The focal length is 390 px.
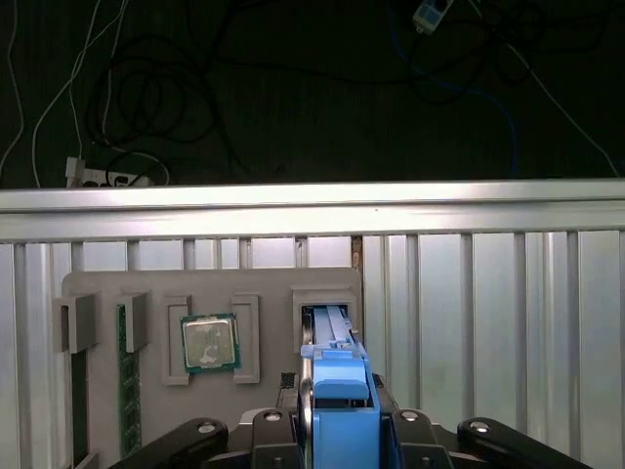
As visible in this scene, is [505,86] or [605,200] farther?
[505,86]

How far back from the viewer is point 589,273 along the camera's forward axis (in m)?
0.28

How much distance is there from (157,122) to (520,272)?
1.07 meters

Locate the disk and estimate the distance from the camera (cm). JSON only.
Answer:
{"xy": [339, 387], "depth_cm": 12.2}

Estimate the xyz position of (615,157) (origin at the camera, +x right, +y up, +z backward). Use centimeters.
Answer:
(90.5, 24.4, -113.9)

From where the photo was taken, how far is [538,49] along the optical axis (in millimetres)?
1121

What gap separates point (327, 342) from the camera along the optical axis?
164 millimetres

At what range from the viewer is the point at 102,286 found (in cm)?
26.5

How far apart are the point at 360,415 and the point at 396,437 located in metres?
0.02

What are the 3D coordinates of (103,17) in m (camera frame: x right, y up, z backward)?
(-0.600, 0.638, -1.095)

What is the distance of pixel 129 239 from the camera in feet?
0.90

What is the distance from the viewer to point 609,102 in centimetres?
113.4

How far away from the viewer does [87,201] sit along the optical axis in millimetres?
272

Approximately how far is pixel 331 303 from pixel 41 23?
134.3 cm

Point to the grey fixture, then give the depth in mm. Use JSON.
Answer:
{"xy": [175, 291], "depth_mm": 265}

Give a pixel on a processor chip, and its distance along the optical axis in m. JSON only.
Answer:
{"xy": [208, 343], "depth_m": 0.256}

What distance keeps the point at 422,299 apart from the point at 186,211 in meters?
0.18

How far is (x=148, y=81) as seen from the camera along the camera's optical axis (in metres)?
1.10

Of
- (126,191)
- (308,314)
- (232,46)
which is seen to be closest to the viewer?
(308,314)

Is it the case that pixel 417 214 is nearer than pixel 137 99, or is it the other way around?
pixel 417 214
